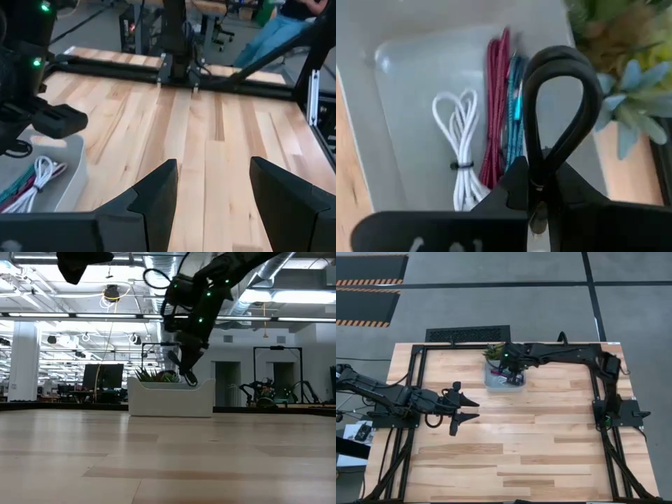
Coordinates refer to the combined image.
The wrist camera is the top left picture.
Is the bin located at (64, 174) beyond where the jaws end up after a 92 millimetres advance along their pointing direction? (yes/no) yes
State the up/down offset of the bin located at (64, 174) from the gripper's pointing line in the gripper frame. 143 millimetres down
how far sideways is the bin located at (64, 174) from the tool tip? 222 millimetres left
